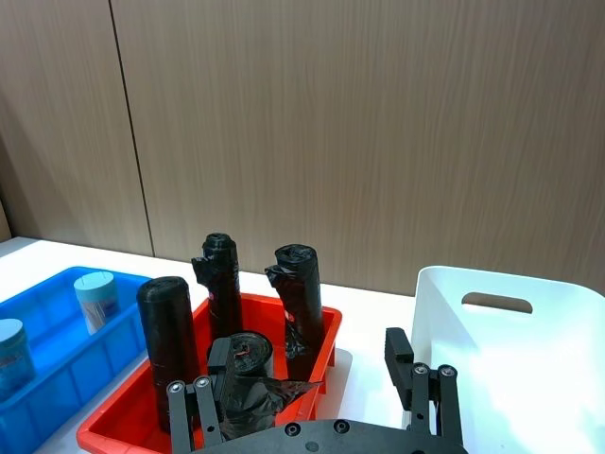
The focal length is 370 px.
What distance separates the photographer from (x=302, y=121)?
0.57 metres

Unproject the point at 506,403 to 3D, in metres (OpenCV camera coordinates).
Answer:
(0.227, 0.195, 0.408)

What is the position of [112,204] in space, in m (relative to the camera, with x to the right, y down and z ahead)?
(-0.380, -0.046, 0.745)

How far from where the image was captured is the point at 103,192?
739 mm

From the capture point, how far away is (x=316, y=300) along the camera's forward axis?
402mm

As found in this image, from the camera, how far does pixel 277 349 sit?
0.48m

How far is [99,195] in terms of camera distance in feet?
2.45

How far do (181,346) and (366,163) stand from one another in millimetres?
367

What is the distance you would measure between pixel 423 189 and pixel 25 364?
54.8 centimetres

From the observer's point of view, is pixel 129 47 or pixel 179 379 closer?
pixel 179 379

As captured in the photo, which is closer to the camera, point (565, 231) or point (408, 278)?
point (565, 231)

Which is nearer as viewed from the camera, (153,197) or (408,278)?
(408,278)

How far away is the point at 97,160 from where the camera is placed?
0.71 m

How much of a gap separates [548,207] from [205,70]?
0.54 metres

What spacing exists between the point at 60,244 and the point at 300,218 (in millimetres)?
569

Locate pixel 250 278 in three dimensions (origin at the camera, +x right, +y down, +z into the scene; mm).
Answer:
(-91, 93, 680)

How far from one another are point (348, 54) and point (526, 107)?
24.2 cm

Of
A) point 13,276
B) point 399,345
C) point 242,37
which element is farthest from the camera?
point 13,276

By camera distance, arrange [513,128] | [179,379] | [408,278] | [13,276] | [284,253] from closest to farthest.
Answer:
[179,379] → [284,253] → [513,128] → [408,278] → [13,276]

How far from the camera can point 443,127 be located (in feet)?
1.67

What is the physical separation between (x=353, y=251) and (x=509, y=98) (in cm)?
30.9

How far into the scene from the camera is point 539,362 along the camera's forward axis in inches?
17.61

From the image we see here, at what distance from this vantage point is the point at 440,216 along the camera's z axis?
554 millimetres
